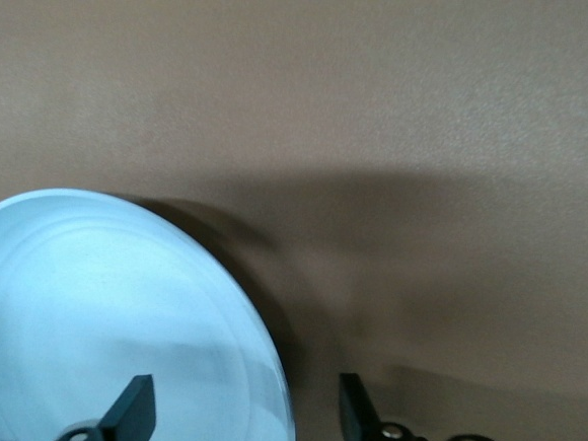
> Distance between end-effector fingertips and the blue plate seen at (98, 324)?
Measured from the fingertips, the blue plate seen at (98, 324) is 8.8cm away.
